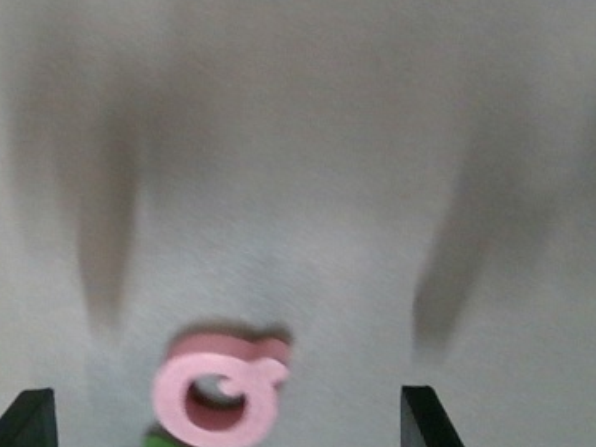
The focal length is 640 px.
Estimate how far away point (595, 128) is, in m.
0.14
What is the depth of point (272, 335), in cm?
17.2
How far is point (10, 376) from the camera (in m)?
0.18
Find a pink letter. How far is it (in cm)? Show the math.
Location: (250, 370)
Edges: (155, 386), (277, 397)
Size in pixels = sqrt((277 - 155)**2 + (397 - 386)**2) = 122 px
Actual size ~ 3.3 cm
Depth = focal length * actual size / size in pixels = 640 * 3.3 / 122 = 17.3 cm
